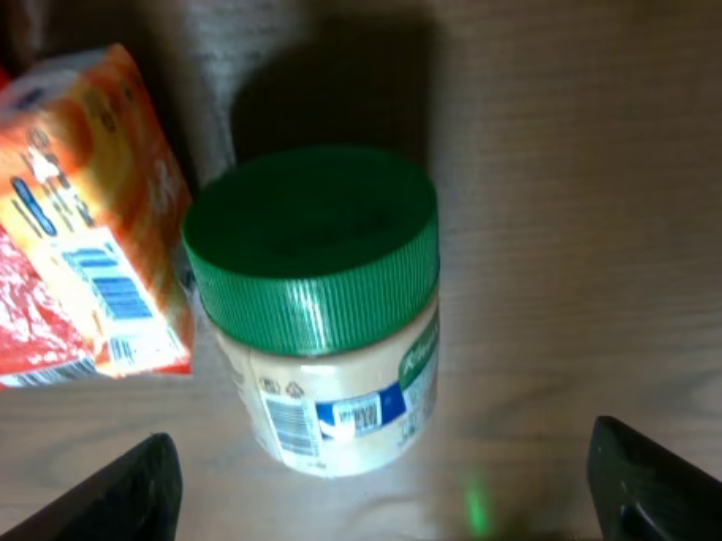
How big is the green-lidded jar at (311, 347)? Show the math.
True size: about 9.8 cm
Opposite edges: (311, 147), (311, 473)
Size in the image = 473 - 147 = 326 px
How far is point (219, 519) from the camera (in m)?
0.312
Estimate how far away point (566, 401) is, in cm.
25.3
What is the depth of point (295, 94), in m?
0.148
